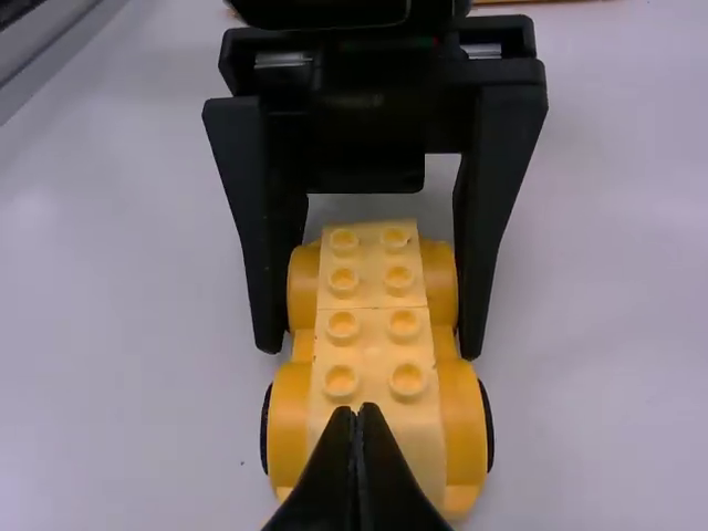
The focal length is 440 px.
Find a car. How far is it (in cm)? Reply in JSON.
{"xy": [372, 332], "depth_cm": 11.6}
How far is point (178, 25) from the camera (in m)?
0.38
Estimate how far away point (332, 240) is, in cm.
13.6
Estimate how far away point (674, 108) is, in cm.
25.2
